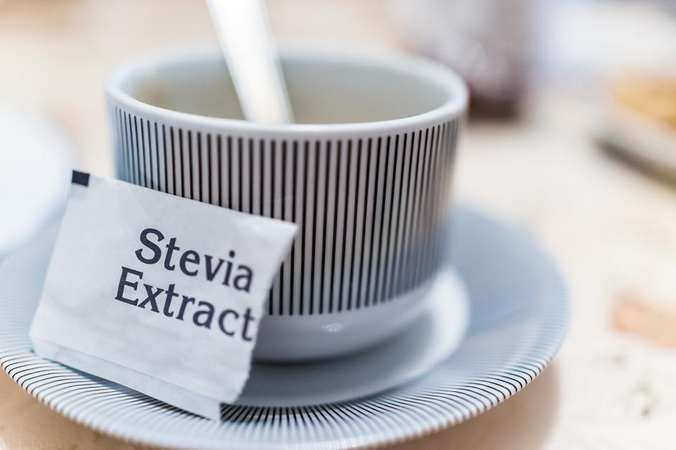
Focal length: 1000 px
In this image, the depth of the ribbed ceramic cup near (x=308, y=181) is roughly 8.5 inches.
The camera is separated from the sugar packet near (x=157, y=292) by 8.5 inches.
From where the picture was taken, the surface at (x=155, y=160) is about 8.7 inches away.
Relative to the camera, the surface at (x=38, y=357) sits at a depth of 8.6 inches.
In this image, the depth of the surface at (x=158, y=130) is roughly 8.6 inches.
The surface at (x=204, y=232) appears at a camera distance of 8.4 inches.
